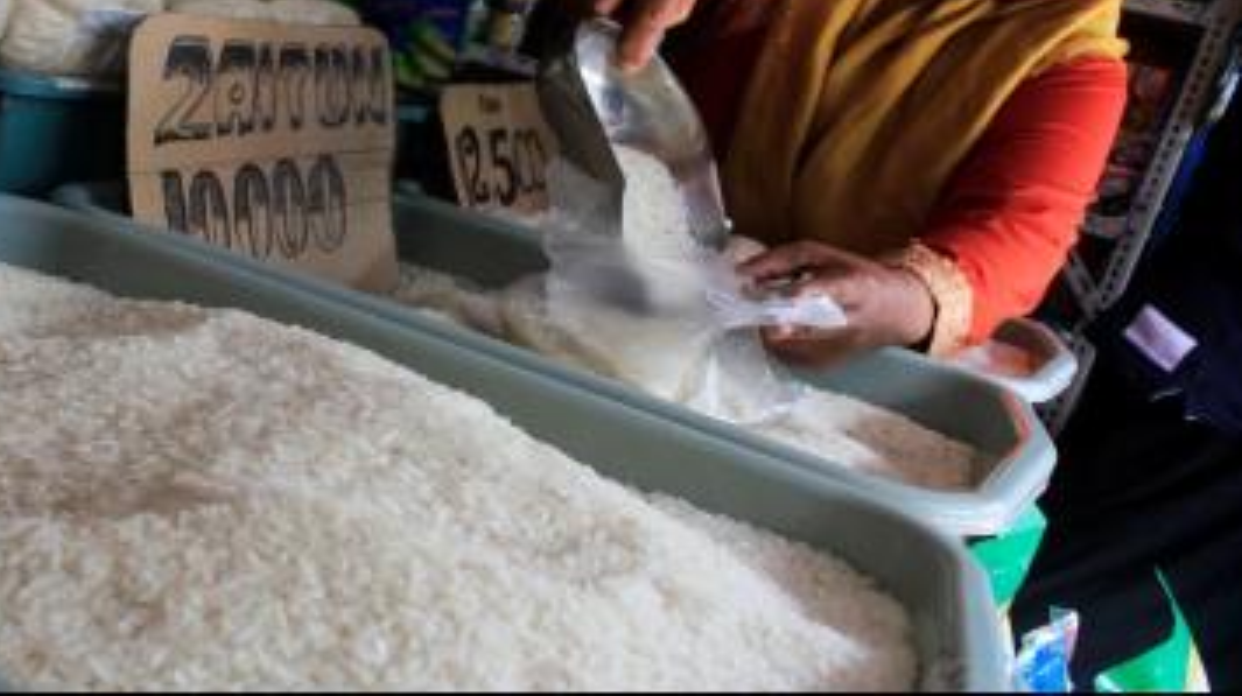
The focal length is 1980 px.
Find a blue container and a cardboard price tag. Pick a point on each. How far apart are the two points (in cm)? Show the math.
Blue container: at (862, 379), depth ≈ 171.9 cm
Cardboard price tag: at (267, 141), depth ≈ 177.3 cm
Difference in the image plane ≈ 56.0 cm
Depth difference = 177.3 − 171.9 = 5.4 cm
Distance = √(difference in the image plane² + depth difference²) = √(56.0² + 5.4²) = 56.3 cm
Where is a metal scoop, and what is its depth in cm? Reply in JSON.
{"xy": [631, 124], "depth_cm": 160.2}
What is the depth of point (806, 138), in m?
1.960
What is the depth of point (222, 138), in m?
1.712
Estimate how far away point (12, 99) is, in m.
1.698
